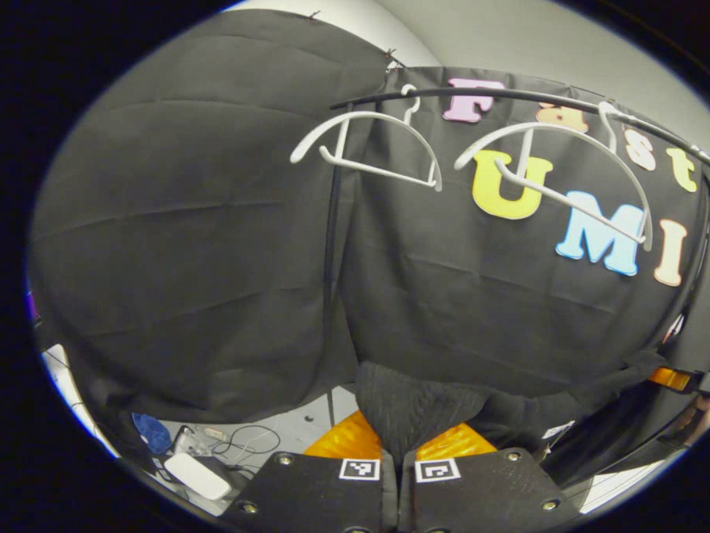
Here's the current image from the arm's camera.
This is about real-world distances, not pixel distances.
Measured point to point, the spot at [325, 143] and the spot at [400, 111] are 414 mm apart.
The camera is separated from the spot at [307, 217] by 939 mm.
The spot at [233, 338] is at a depth of 836 mm.
Going straight from the spot at [383, 305] to the spot at [233, 338] covers 664 mm.
The depth at the spot at [441, 327] is 951 mm.
The image puts the spot at [325, 143] at a depth of 890 mm.
Along the camera's viewing axis, the spot at [337, 297] is 1180 mm out.
Relative to the camera, the spot at [383, 305] sits at a depth of 1095 mm.
